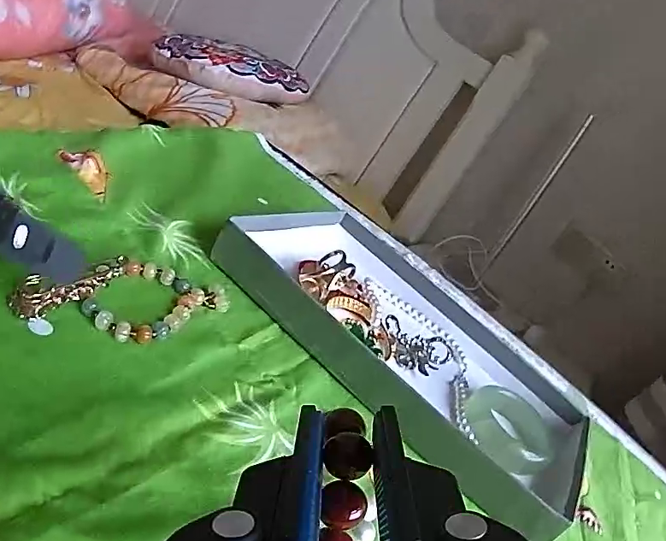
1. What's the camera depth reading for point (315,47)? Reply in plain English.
Depth: 128.7 cm.
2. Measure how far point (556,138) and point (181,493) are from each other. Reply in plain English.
That's roughly 112.7 cm.
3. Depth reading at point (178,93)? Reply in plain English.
I'd estimate 98.0 cm.
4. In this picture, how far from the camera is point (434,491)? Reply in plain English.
It's 8.2 cm away.
